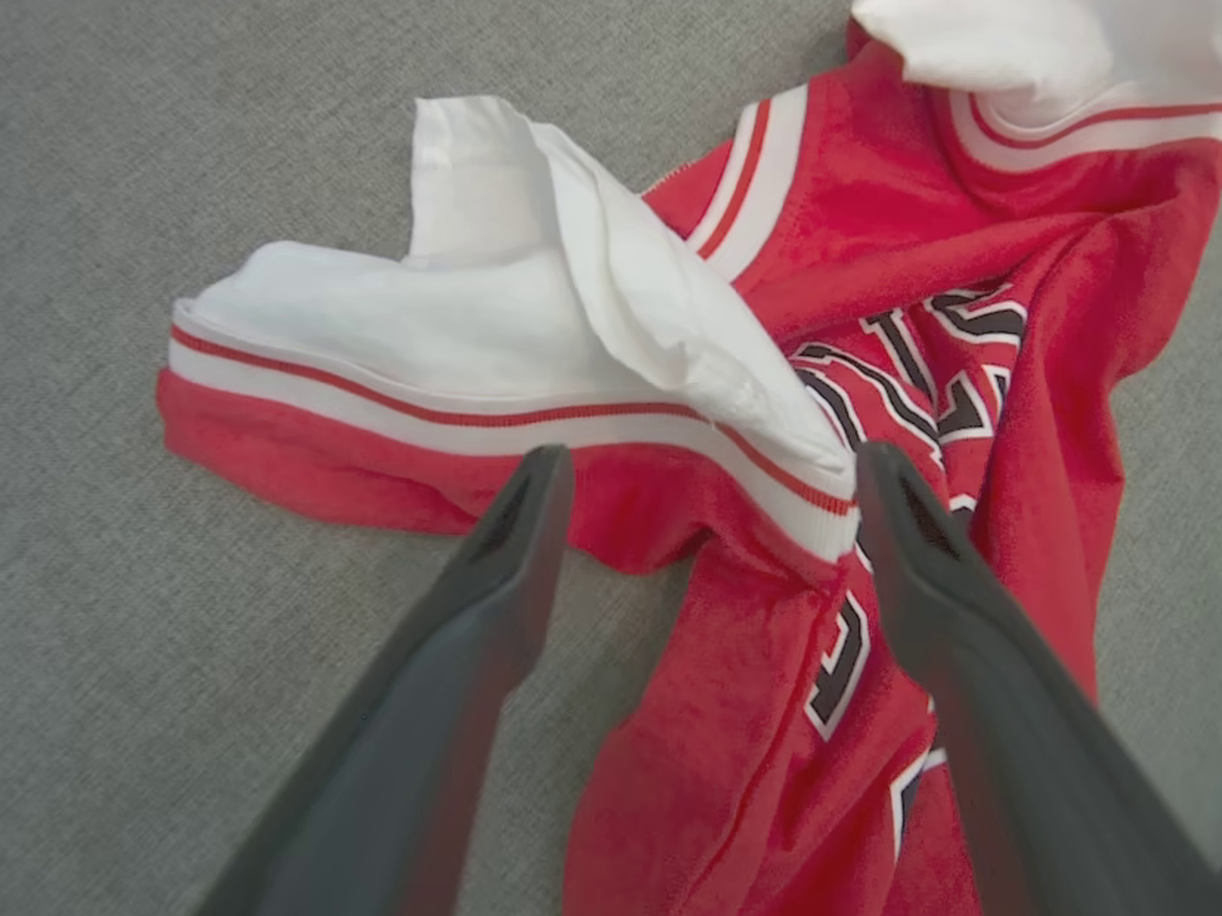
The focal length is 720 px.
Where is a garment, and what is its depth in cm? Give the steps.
Position in the image: (902, 277)
Endpoints: (260, 250), (1118, 496)
Size in pixels = sqrt((1118 - 260)**2 + (496 - 250)**2) = 893 px
True size ~ 23.5 cm
Depth = focal length * true size / size in pixels = 720 * 23.5 / 893 = 18.9 cm
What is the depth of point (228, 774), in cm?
15.9
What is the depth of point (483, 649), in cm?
7.4
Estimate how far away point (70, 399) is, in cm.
16.4
